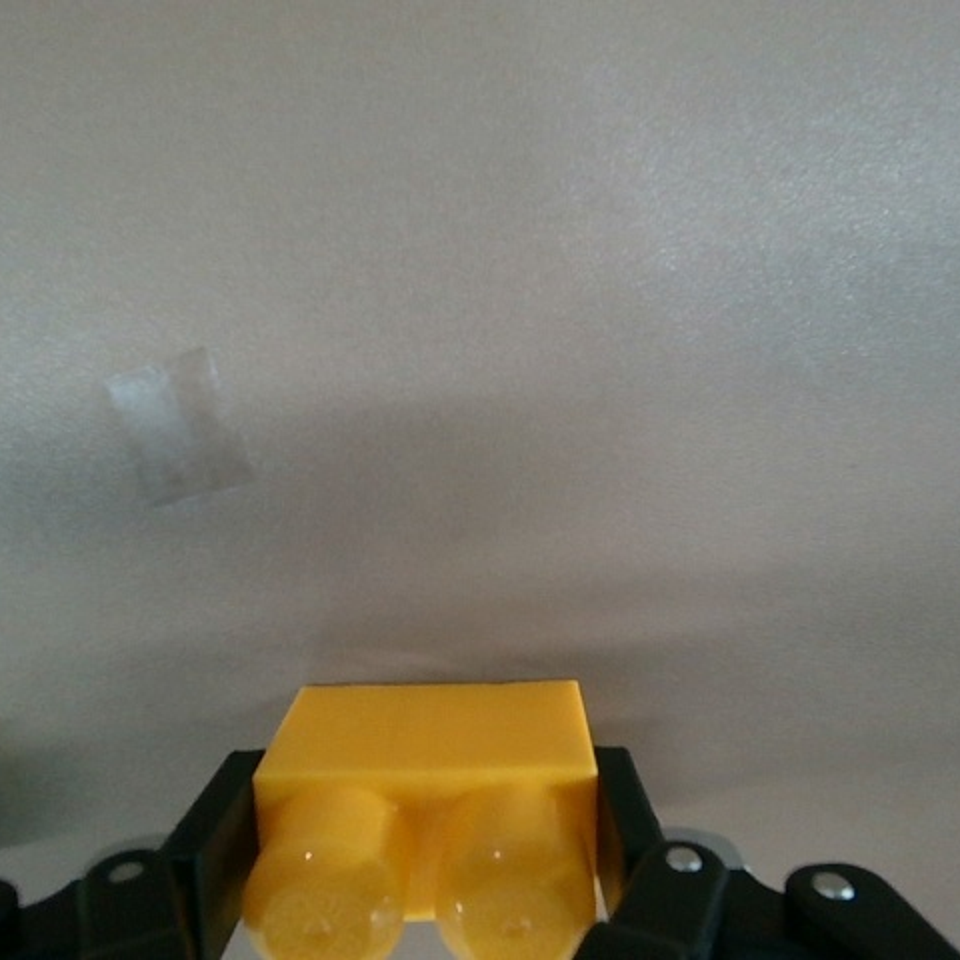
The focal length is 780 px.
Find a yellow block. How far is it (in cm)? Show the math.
Pixel: (415, 801)
Endpoints: (259, 821), (595, 821)
Size in the image = 595 - 259 = 336 px
Physical size ≈ 6.0 cm
Depth = focal length · physical size / size in the image = 780 · 6.0 / 336 = 13.9 cm
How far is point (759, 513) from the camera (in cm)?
16.8
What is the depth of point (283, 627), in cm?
17.2
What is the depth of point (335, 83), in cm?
15.2
